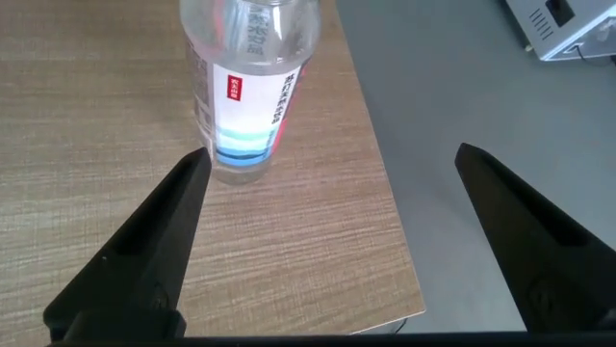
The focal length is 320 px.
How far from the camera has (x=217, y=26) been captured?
112 mm

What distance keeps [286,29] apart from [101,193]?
0.617 ft

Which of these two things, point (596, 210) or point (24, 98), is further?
point (596, 210)

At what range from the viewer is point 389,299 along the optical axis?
0.819 ft

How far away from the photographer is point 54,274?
7.83 inches

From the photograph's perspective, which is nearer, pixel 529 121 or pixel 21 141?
pixel 21 141

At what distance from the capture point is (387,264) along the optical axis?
259mm

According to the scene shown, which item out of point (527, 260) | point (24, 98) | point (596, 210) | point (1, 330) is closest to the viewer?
point (527, 260)

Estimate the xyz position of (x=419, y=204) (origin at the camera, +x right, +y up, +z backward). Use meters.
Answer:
(0.460, -0.125, -1.264)

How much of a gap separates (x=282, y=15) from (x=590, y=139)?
221.0 cm

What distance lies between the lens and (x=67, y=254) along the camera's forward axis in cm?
20.4

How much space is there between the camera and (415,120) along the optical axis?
1403 mm

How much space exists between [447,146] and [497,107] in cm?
43.9

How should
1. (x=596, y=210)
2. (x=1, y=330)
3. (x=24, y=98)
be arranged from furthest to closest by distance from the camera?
(x=596, y=210) > (x=24, y=98) > (x=1, y=330)

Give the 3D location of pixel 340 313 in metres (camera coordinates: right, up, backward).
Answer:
(0.026, -0.106, -0.237)

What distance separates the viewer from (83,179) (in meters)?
0.221

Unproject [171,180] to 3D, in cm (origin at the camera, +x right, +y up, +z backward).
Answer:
(-4.1, -0.2, -9.5)

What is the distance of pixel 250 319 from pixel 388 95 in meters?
1.332

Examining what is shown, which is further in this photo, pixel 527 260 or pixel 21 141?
pixel 21 141

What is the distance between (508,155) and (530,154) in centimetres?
14.3

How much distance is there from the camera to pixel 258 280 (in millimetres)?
229

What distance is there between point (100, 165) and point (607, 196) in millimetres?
2156

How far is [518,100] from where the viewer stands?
1637 mm
